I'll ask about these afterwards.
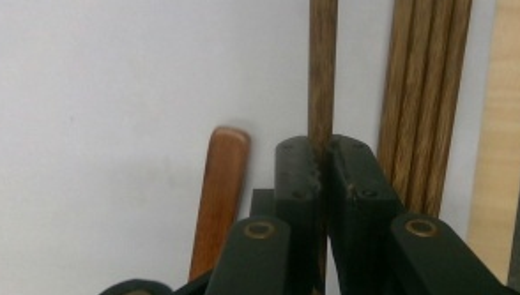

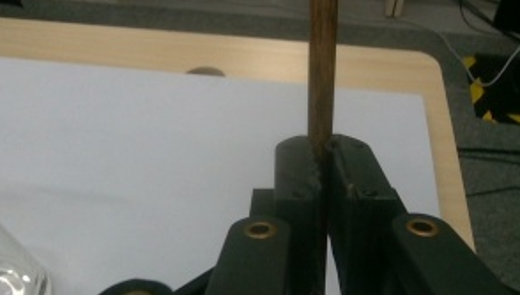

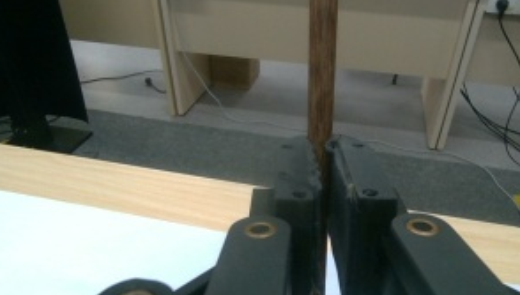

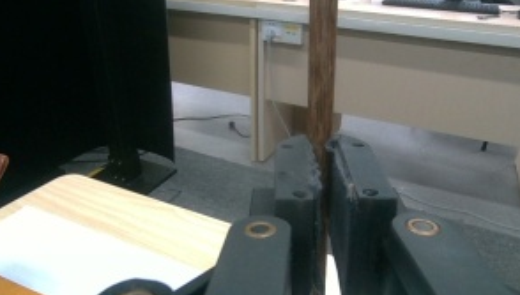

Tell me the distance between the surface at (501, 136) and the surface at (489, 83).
Roughly 21.6 centimetres.
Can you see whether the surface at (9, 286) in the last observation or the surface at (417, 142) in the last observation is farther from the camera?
I'd go with the surface at (417, 142) in the last observation.
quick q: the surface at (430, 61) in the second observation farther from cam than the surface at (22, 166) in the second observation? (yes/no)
Yes
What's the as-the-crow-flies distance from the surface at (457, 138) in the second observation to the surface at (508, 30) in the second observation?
Close to 42.5 centimetres.
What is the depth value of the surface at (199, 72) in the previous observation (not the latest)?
198.4 centimetres.
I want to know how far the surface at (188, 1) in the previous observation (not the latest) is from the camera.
155.5 centimetres or so.
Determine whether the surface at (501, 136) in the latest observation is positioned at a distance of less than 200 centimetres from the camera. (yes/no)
Yes
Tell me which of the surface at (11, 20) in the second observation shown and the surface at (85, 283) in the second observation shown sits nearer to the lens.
Should be the surface at (85, 283) in the second observation shown.
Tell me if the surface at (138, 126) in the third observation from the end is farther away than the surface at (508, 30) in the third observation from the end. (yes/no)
No
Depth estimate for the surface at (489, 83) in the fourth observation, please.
About 127.7 centimetres.
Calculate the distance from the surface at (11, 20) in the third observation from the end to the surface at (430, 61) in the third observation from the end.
51.0 centimetres or so.
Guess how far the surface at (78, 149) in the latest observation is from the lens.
The depth is 161.9 centimetres.
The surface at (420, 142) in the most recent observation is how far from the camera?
It's 208.2 centimetres away.
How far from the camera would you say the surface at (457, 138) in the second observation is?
120.7 centimetres.
